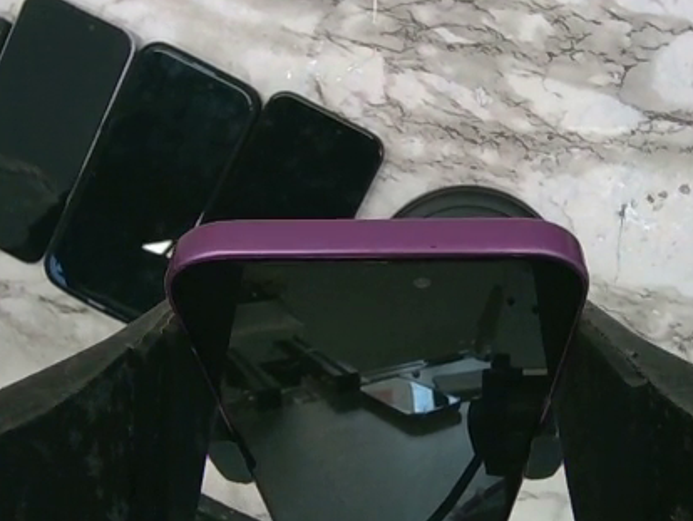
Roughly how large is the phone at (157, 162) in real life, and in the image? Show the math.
Actual size ≈ 15.0 cm
Edge pixels: (88, 301), (207, 65)
Size in the image = sqrt((207 - 88)^2 + (301 - 65)^2) = 264 px
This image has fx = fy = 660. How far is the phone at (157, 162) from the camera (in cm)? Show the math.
Distance from the camera = focal length * actual size / size in the image = 660 * 15.0 / 264 = 37.5 cm
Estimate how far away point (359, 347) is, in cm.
12.1
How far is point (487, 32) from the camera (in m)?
0.359
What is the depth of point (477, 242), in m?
0.103
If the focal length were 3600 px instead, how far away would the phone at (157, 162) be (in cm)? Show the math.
Distance from the camera = focal length * actual size / size in the image = 3600 * 15.0 / 264 = 204.5 cm
